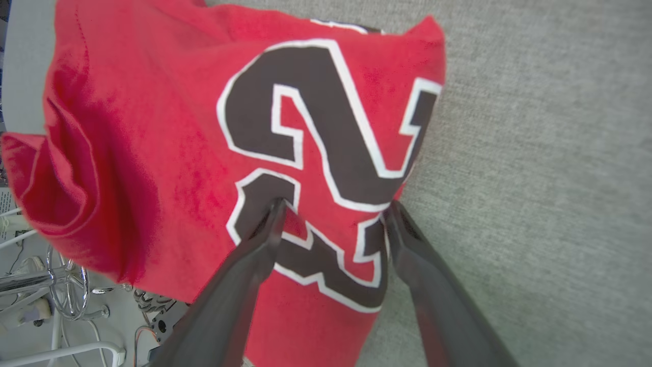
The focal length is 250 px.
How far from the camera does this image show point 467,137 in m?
0.093

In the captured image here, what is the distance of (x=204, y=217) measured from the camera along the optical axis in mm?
131

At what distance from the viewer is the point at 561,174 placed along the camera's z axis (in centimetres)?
8.2

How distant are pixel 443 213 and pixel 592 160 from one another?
5.0 cm

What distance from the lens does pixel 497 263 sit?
92 mm

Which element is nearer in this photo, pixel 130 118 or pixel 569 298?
pixel 569 298

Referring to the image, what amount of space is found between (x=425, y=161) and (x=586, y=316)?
0.077m

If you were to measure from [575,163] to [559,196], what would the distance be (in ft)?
0.039

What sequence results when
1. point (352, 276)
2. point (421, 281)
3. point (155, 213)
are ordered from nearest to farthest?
point (421, 281) → point (352, 276) → point (155, 213)

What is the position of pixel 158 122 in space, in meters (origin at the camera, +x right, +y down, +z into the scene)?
(-0.094, -0.034, 0.139)

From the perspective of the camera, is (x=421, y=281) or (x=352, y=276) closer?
(x=421, y=281)

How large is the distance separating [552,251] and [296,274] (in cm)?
9.5

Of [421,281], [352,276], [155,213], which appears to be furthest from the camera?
[155,213]

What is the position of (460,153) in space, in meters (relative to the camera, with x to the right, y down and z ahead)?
(0.051, -0.011, 0.094)

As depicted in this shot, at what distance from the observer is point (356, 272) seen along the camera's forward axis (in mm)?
96

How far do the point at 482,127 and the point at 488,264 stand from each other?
51mm

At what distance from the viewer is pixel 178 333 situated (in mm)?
54

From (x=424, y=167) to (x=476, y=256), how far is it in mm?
39

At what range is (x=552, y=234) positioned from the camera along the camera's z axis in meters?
0.085

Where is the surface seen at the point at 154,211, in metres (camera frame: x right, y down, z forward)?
(-0.099, 0.017, 0.144)

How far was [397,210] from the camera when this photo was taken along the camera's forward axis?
0.304 ft

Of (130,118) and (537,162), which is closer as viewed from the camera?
(537,162)

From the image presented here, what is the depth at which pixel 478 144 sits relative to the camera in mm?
92
